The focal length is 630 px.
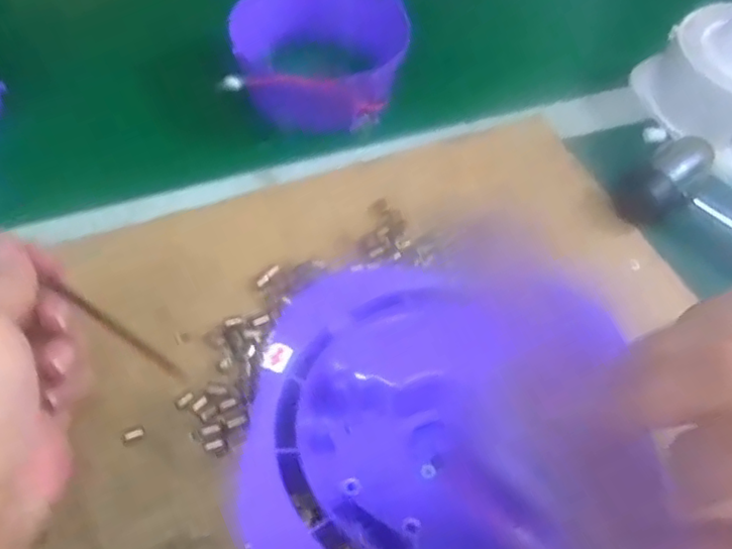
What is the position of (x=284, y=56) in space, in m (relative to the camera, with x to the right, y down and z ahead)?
(-0.065, -0.173, 0.497)

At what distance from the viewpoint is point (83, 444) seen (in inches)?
11.53

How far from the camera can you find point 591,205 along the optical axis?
1.399 ft

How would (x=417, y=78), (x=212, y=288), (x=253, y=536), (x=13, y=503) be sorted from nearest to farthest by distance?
(x=253, y=536), (x=13, y=503), (x=212, y=288), (x=417, y=78)

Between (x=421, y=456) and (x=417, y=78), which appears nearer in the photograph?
(x=421, y=456)

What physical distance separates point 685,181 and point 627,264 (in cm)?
7.6

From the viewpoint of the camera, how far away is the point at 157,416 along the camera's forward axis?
30.7cm

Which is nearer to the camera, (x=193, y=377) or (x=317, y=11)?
(x=193, y=377)

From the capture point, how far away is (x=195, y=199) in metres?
0.420

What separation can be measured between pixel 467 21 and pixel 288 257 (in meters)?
0.979

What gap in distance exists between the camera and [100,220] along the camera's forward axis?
391 mm

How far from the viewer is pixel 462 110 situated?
131.3cm

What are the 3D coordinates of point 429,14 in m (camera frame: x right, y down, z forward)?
(0.118, -0.491, 1.205)

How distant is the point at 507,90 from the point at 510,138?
2.918 feet

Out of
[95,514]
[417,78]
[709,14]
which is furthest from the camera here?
[417,78]

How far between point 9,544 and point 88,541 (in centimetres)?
6.1

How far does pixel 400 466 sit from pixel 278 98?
0.295m

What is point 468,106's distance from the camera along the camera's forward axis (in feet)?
4.301

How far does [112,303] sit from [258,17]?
26.2 centimetres

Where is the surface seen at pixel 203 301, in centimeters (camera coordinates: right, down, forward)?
(-9.3, 1.5, 35.1)

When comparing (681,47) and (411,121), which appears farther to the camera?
(411,121)

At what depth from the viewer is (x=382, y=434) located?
10.01 inches

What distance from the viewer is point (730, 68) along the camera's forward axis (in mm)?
460
